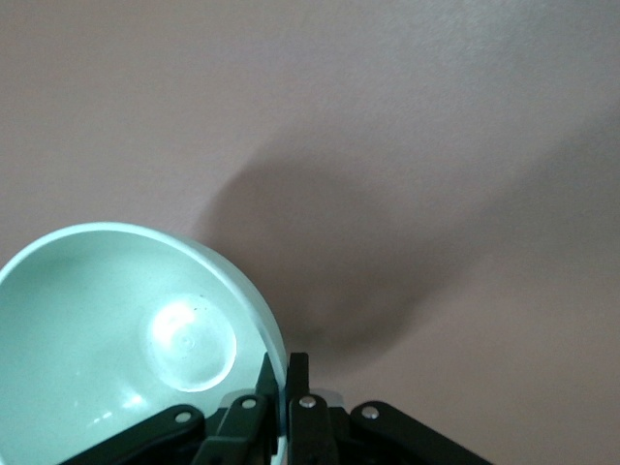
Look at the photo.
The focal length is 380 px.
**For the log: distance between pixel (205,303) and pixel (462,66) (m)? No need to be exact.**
0.17 m

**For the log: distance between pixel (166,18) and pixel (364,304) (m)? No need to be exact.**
0.20 m

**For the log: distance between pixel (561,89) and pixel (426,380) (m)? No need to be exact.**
0.17 m

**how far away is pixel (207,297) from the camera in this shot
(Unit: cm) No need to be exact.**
18 cm

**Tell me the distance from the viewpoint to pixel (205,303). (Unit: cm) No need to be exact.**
18 cm

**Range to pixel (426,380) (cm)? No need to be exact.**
22 cm

